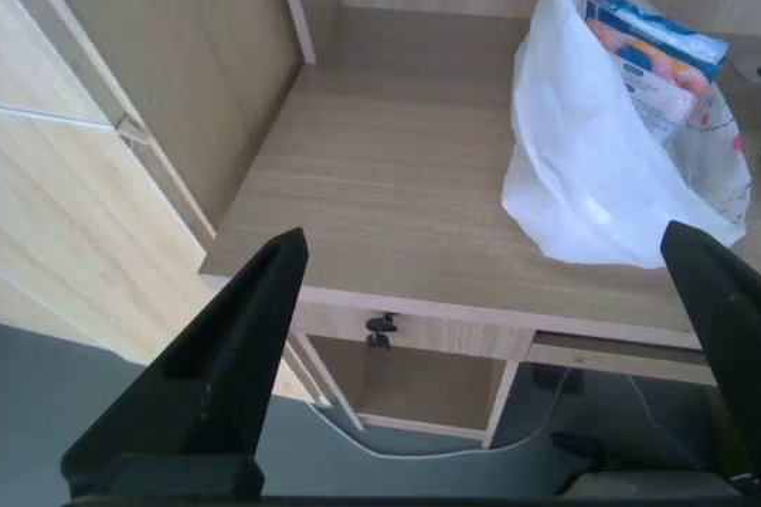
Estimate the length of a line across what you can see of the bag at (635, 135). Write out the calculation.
Physical size ≈ 21.7 cm
Endpoints: (513, 124), (741, 145)
Apparent size = √((741 - 513)² + (145 - 124)²) = 229 px
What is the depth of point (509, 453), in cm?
97.6
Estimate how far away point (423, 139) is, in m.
0.510
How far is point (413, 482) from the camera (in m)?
0.948
